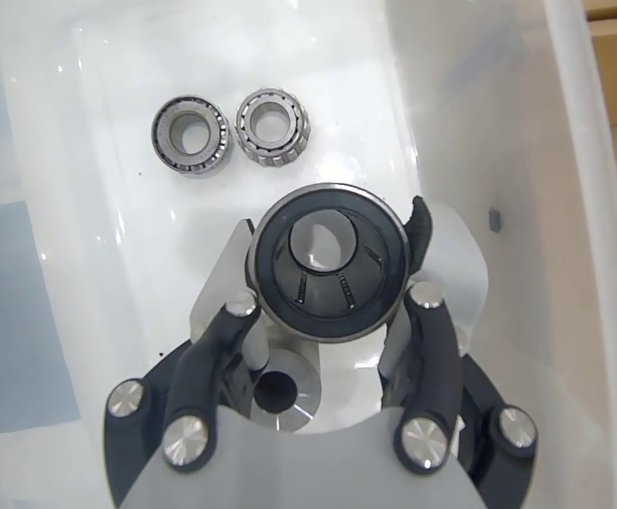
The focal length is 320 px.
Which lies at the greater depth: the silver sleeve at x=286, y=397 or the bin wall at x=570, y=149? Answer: the silver sleeve
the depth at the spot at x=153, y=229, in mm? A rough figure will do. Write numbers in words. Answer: one hundred seventy-three millimetres
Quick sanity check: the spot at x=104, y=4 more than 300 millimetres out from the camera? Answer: nope
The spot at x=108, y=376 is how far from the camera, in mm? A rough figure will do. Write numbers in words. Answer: one hundred eighty-three millimetres
